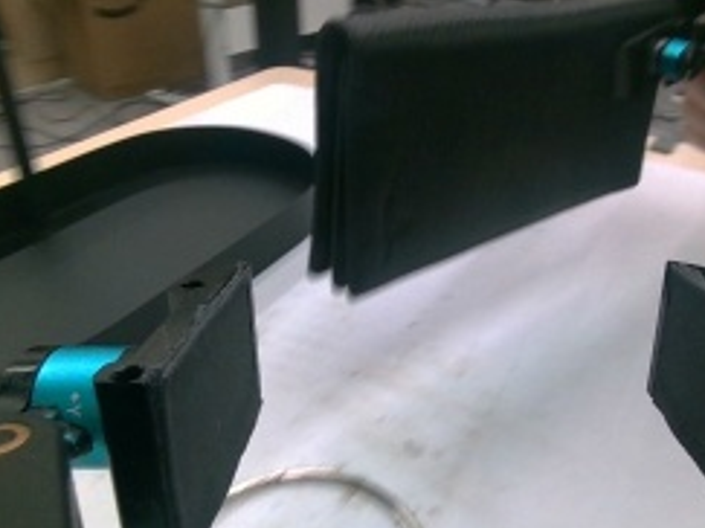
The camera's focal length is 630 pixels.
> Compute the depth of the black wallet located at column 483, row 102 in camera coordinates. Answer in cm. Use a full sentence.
In this image, the depth of the black wallet located at column 483, row 102 is roughly 23.3 centimetres.
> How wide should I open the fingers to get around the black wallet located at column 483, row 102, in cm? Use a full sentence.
From the image, the width of the black wallet located at column 483, row 102 is estimated at 9.0 centimetres.
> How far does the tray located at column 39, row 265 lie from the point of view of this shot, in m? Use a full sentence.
The distance from the camera to the tray located at column 39, row 265 is 0.357 metres.
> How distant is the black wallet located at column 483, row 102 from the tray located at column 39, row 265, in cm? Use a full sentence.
Measured point to point, the tray located at column 39, row 265 and the black wallet located at column 483, row 102 are 27.2 centimetres apart.
